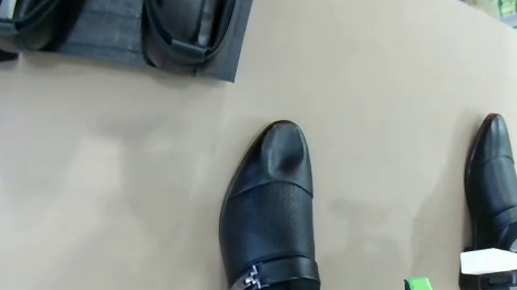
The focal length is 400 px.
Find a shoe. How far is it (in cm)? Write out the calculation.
Location: (266, 216)
Edge pixels: (223, 261), (314, 255)
Apparent size = sqrt((314 - 223)**2 + (261 - 255)**2) = 91 px
True size ~ 9.0 cm
Depth = focal length * true size / apparent size = 400 * 9.0 / 91 = 39.6 cm
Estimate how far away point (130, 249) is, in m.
0.385
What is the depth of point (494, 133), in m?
0.529
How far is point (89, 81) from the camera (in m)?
0.358
